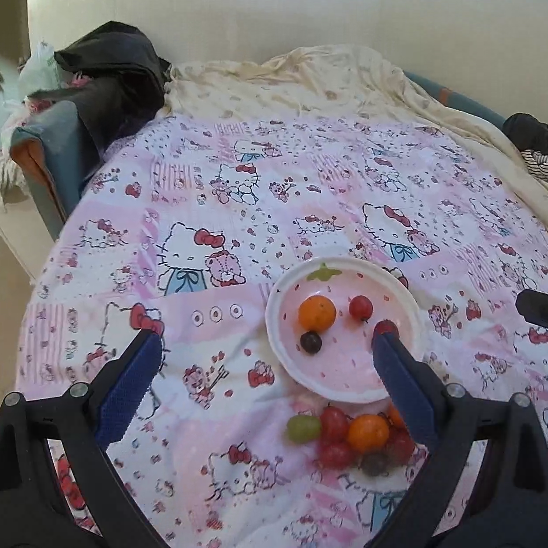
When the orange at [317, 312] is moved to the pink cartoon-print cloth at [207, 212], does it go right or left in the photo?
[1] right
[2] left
2
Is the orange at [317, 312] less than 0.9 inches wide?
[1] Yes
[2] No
2
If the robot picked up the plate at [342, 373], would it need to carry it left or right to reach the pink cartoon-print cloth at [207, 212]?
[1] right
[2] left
2
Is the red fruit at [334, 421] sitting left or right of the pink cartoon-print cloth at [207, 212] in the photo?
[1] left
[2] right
2
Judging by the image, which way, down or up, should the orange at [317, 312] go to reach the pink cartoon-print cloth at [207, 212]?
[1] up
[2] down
1
